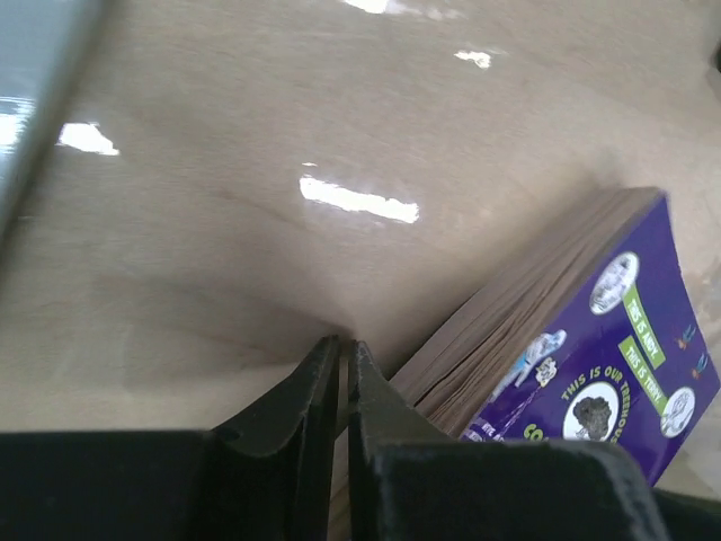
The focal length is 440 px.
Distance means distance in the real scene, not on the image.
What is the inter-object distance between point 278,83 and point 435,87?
1.64 inches

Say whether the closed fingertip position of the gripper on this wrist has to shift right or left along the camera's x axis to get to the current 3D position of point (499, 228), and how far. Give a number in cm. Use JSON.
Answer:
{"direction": "right", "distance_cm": 5.3}

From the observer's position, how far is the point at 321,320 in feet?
0.473

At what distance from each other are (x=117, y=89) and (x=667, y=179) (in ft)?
0.587

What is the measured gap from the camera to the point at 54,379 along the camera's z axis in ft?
0.409

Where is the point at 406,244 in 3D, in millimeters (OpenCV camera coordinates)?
(12, -9, 139)

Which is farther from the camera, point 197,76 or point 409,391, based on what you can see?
point 409,391

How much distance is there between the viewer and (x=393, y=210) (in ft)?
0.434

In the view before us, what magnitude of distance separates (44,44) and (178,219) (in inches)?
1.87

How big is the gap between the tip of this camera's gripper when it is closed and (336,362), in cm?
3.2

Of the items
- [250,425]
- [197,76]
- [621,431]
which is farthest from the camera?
[621,431]

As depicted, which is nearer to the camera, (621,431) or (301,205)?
(301,205)

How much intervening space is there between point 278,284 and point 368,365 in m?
0.039

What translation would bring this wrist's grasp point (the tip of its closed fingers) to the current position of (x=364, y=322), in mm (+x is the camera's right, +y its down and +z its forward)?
(7, -8, 2)

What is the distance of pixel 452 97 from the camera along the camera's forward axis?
120 millimetres

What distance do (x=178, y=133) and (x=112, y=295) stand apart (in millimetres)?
48

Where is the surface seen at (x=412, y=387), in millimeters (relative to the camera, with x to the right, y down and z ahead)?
(15, 37, 145)

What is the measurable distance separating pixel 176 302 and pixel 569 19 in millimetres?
135

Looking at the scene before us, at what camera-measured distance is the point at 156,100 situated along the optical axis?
9.9 cm

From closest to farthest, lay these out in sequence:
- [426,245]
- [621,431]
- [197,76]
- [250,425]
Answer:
[250,425] → [197,76] → [426,245] → [621,431]

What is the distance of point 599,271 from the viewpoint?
138 mm

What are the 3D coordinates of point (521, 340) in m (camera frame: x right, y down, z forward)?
(0.047, 0.021, 0.135)

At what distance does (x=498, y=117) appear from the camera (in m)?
0.128

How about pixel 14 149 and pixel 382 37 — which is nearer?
pixel 14 149

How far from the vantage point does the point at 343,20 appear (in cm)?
10.2

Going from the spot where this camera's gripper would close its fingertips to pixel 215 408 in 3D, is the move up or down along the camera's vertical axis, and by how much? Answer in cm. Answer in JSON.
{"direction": "down", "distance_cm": 2.1}

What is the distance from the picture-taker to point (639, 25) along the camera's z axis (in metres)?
0.127
